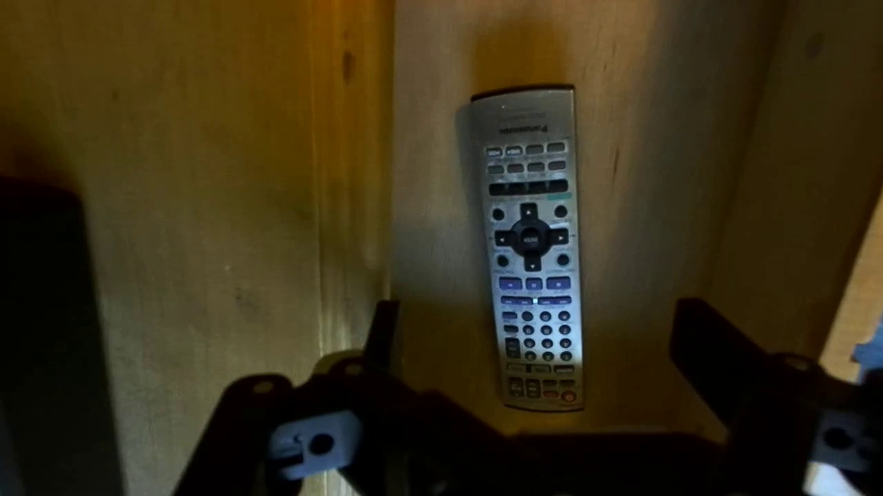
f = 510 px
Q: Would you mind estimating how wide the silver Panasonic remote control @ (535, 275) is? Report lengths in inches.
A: 1.9 inches
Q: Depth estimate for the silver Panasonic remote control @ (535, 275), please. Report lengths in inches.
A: 10.9 inches
